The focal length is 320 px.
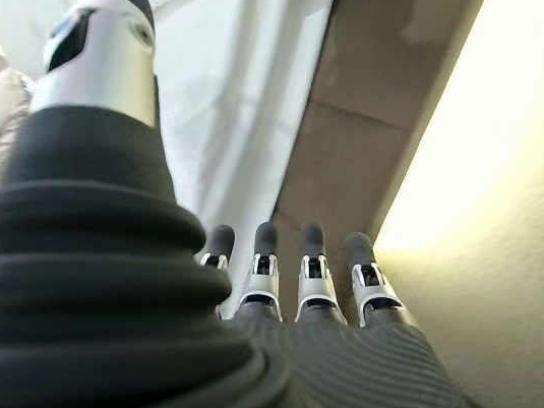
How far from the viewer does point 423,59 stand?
1.428 feet

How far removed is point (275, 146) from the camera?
0.557 meters

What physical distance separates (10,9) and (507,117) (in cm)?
94.5

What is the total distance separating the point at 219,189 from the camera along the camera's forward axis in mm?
540

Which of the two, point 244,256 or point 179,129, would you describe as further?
point 244,256

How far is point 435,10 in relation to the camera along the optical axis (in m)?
0.416

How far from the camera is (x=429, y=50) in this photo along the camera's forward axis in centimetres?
43.0

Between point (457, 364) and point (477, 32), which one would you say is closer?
point (477, 32)

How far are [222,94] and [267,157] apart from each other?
0.142 metres

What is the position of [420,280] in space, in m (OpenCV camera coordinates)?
(0.284, 0.144, 0.647)

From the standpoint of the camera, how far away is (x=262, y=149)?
54.9 centimetres

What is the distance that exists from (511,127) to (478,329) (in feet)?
1.132

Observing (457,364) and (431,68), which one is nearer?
(431,68)

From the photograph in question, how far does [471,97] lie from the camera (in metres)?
0.573

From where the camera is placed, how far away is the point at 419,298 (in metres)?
0.650

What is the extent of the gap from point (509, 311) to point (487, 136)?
29.1 cm

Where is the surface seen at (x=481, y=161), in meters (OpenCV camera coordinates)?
(0.361, -0.076, 0.570)

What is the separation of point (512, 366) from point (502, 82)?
1.522 ft

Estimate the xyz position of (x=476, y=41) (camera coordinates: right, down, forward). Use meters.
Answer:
(0.330, -0.265, 0.520)

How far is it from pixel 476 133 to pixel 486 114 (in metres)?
0.035

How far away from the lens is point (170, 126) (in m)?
0.528
